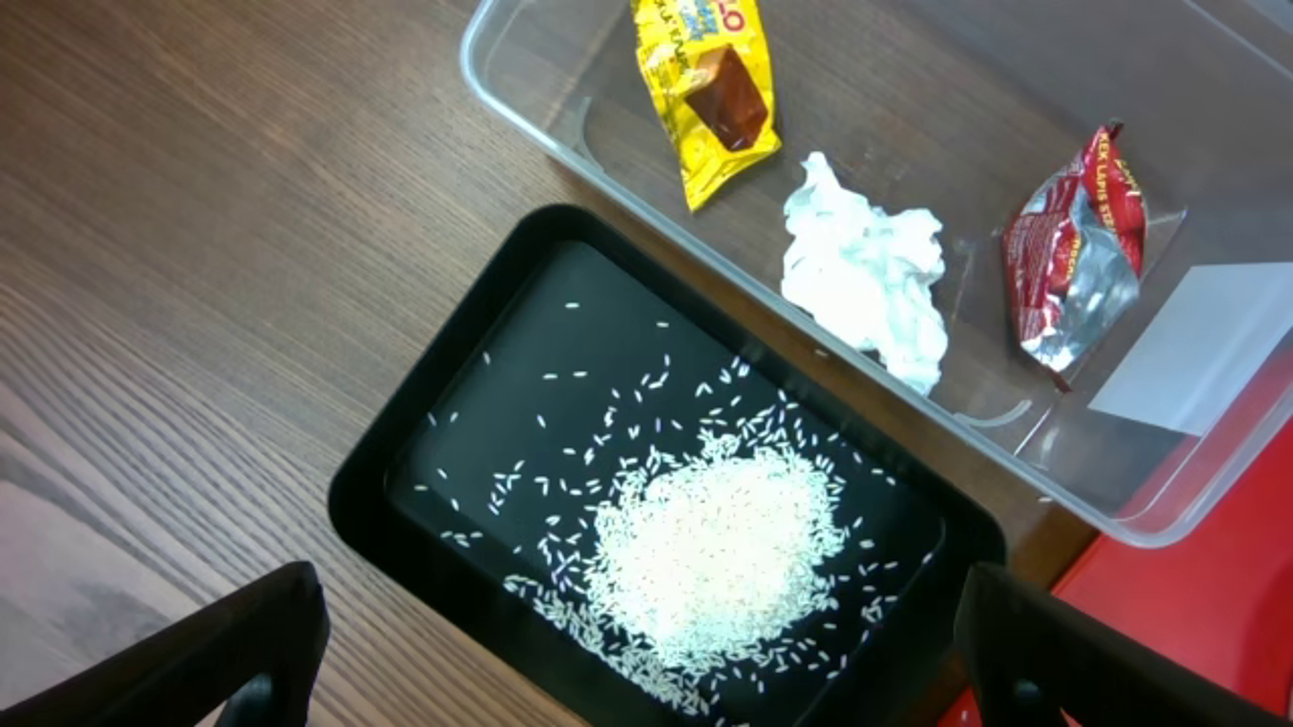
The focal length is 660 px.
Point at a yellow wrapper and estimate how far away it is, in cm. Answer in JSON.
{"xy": [708, 83], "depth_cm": 28.2}
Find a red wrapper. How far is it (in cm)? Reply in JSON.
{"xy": [1071, 251], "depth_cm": 27.8}
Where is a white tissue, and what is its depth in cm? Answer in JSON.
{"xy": [869, 265], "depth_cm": 29.4}
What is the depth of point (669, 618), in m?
0.336
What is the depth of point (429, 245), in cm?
33.2
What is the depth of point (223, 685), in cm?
7.3
